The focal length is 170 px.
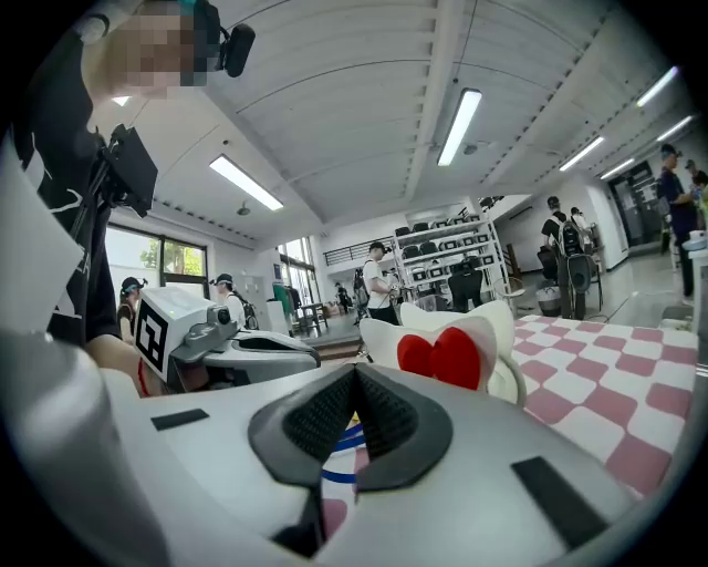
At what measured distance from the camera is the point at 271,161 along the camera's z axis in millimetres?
1638

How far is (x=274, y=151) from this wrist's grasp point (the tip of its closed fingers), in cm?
244.8

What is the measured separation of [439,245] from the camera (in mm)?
2932

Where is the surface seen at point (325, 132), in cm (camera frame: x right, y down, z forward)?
(-35.1, -174.9, 156.5)

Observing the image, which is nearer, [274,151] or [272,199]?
[274,151]

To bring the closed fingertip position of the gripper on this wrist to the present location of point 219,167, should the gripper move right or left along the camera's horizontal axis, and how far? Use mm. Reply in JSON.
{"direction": "left", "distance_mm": 1365}

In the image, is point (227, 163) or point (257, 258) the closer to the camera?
point (227, 163)

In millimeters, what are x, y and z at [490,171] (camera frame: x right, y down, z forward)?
(2907, -2373, 2622)

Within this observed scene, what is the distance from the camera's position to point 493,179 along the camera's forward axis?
8.920ft

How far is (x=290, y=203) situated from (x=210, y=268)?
198.8 cm

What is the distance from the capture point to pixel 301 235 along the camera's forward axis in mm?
3691

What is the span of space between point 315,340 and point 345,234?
3.022m

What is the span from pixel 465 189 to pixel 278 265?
17.092ft

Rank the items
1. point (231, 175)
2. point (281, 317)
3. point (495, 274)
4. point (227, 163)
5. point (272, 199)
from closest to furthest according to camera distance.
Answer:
point (227, 163)
point (231, 175)
point (272, 199)
point (495, 274)
point (281, 317)

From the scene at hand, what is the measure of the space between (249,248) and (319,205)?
2045mm

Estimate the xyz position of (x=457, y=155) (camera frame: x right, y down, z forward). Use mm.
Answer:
(1742, -2152, 2199)

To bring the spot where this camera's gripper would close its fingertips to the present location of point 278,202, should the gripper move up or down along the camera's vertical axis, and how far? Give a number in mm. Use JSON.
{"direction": "up", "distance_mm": 1192}

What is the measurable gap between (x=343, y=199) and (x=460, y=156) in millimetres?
2333

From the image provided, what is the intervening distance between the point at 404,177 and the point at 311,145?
1804 millimetres

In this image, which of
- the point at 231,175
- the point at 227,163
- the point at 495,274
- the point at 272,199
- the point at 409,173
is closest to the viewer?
the point at 227,163

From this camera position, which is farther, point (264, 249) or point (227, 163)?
point (264, 249)

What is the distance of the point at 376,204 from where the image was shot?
11.513 feet

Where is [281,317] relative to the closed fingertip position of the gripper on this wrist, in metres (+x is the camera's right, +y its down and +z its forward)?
(-1.752, 0.805, 3.623)

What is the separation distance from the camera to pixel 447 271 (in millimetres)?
2847

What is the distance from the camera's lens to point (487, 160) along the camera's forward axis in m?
2.272

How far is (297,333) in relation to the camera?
14.468 ft

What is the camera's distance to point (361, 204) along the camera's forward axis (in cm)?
344.4
